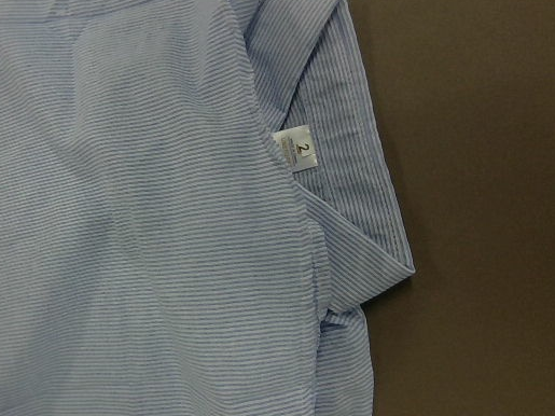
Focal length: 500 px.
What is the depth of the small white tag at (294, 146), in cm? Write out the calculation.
Physical span ≈ 2.6 cm
Edges: (289, 128), (301, 169)
Apparent span = √((301 - 289)² + (169 - 128)²) = 43 px
Distance from the camera = focal length · physical span / apparent span = 500 · 2.6 / 43 = 30.2 cm
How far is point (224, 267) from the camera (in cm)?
27.3
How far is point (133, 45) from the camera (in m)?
0.32
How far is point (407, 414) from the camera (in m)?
0.28
